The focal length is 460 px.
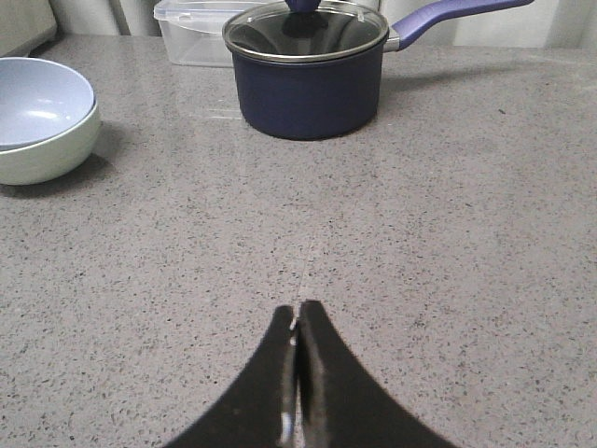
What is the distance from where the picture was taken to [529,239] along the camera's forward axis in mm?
351

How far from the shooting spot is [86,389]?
10.87 inches

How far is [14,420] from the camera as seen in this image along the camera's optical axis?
0.263 metres

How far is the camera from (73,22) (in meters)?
0.762

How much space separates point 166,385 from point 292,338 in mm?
211

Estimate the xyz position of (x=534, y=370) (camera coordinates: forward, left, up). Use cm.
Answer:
(27.1, -13.9, -9.1)

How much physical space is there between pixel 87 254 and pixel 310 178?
0.198 meters

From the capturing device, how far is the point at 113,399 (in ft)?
0.886

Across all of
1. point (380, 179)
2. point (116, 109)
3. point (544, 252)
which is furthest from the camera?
point (116, 109)

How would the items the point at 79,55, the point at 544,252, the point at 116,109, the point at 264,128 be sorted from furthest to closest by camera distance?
the point at 79,55
the point at 116,109
the point at 264,128
the point at 544,252

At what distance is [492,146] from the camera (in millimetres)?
450

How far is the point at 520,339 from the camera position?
28.6cm

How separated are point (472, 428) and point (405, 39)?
38.5cm

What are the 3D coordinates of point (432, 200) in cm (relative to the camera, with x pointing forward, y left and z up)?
(39.2, -11.7, 1.1)

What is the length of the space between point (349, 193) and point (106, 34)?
58.0 cm

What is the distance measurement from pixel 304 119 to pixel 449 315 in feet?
0.791

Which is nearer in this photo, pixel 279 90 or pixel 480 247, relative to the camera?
pixel 480 247

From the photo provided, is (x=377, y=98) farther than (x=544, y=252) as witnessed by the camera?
Yes

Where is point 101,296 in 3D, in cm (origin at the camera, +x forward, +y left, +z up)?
(33.0, 13.9, -5.9)

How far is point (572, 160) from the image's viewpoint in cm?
42.6

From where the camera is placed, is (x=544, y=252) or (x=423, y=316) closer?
(x=423, y=316)

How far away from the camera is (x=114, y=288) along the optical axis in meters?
0.335

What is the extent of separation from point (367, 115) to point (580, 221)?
22.0cm
